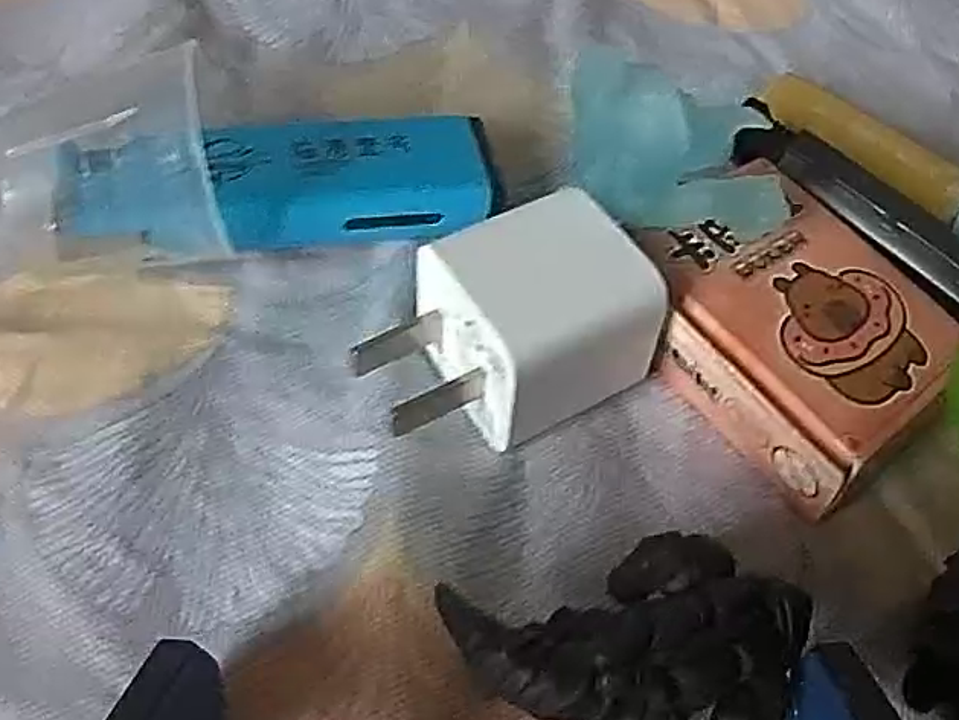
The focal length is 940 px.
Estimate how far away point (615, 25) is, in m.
0.211
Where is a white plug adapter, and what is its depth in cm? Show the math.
Pixel: (537, 308)
Endpoints: (462, 231), (559, 421)
Size in the image = √((559 - 462)² + (421 - 231)²) = 213 px
Physical size ≈ 3.1 cm
Depth = focal length · physical size / size in the image = 940 · 3.1 / 213 = 13.7 cm
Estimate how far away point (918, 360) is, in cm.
13.6
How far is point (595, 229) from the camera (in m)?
0.134
